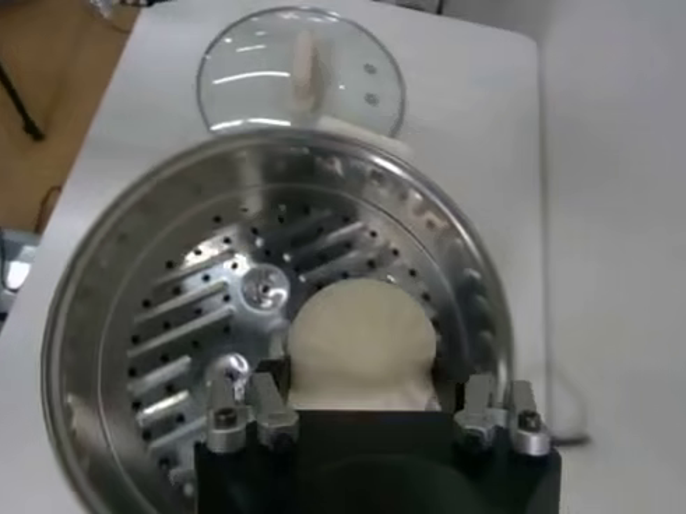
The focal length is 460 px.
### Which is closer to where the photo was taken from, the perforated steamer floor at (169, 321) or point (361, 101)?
The closer one is the perforated steamer floor at (169, 321).

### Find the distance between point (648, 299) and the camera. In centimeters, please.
It's about 40.6 cm away.

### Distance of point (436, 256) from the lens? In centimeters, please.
Looks like 38.3 cm.

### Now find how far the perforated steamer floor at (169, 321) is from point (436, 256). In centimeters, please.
Roughly 21.9 cm.

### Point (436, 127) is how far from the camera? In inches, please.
I'd estimate 25.1 in.

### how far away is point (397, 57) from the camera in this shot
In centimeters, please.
Point (397, 57) sits about 67.8 cm away.

